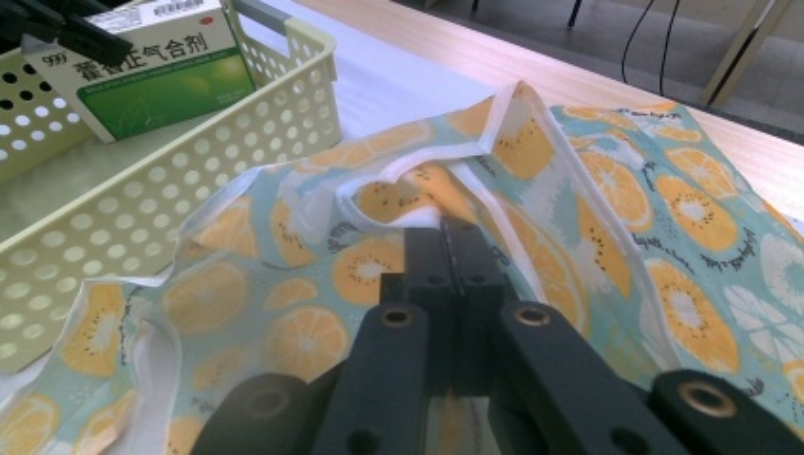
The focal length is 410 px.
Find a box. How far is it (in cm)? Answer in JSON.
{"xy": [179, 80], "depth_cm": 35.5}
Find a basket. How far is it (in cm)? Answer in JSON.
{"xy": [107, 236], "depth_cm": 23.0}
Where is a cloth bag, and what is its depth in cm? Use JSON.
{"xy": [524, 156], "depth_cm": 17.7}
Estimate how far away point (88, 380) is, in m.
0.214
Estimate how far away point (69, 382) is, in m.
0.211
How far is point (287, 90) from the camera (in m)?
0.265
